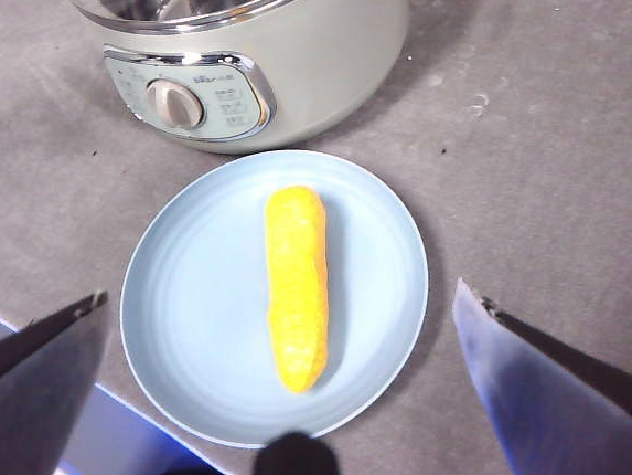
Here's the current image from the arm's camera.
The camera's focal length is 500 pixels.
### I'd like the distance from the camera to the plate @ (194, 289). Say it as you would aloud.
Fourteen inches

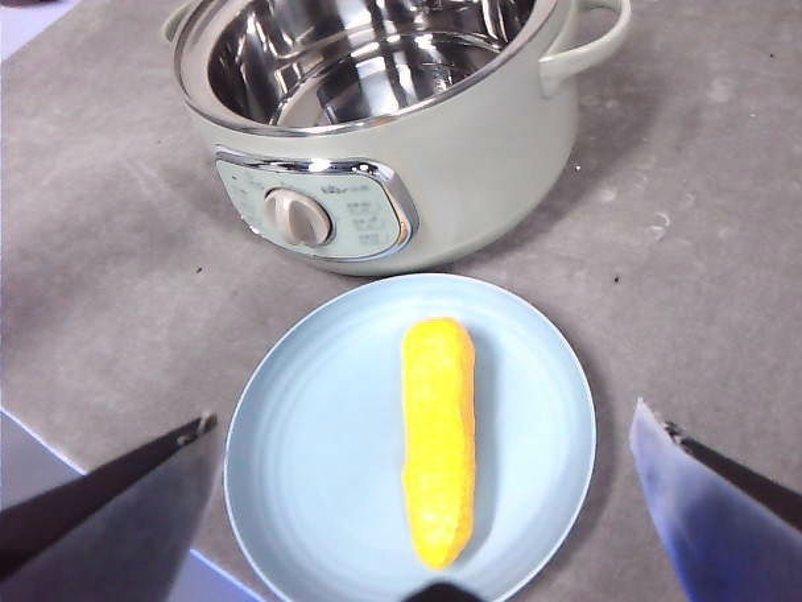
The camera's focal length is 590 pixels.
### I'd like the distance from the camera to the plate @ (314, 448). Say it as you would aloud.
Thirteen inches

